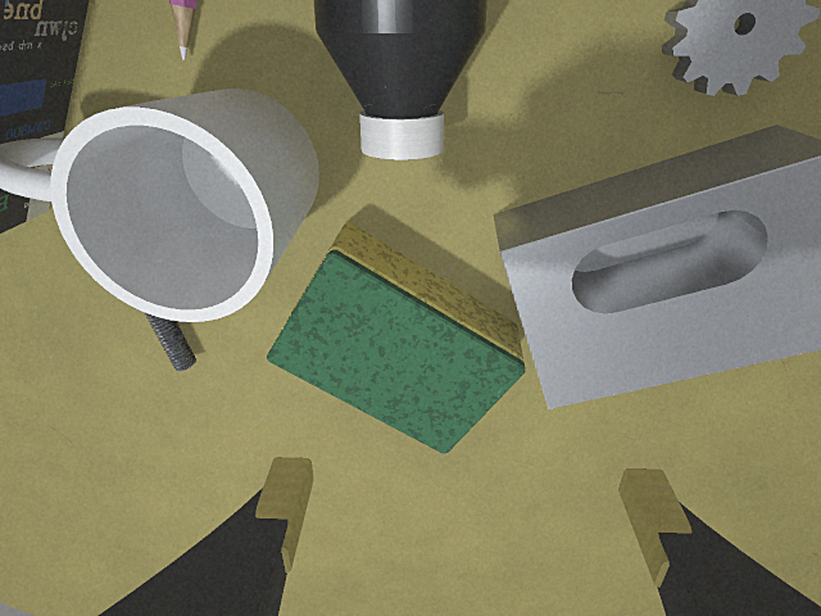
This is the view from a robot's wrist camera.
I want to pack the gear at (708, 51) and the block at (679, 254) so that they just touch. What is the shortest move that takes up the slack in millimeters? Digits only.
19
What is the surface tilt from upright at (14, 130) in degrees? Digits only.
0
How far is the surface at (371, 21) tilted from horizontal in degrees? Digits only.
12
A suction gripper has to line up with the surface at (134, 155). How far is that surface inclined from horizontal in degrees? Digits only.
88
